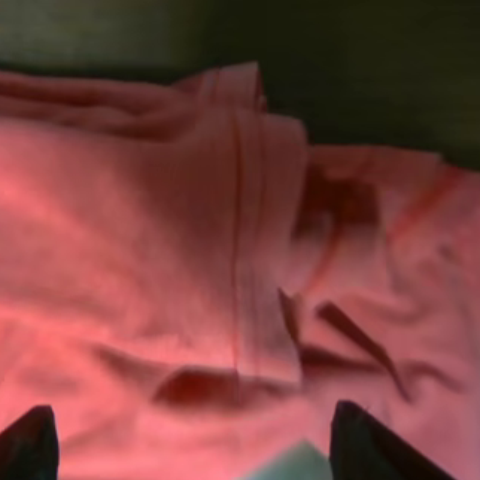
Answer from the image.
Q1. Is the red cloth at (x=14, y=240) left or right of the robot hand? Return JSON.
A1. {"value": "left"}

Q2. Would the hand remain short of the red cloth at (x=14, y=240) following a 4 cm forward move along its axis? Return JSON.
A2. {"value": true}

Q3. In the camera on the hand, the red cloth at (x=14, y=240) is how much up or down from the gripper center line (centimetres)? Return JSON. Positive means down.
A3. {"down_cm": -1.0}

